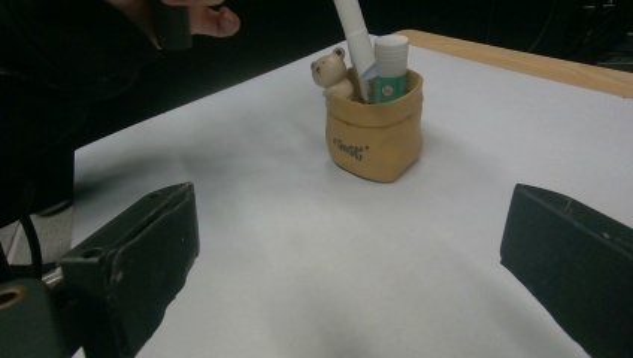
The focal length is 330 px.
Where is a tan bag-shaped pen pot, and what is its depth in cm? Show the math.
Position in the image: (372, 130)
Edges: (327, 126), (420, 126)
Span in the image = 420 - 327 = 93 px
Physical span: about 7.5 cm
Distance = focal length * physical span / span in the image = 330 * 7.5 / 93 = 26.6 cm
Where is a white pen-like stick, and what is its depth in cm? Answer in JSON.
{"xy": [353, 30], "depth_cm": 23.6}
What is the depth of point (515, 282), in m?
0.192
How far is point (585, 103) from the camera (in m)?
0.310
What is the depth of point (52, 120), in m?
0.250
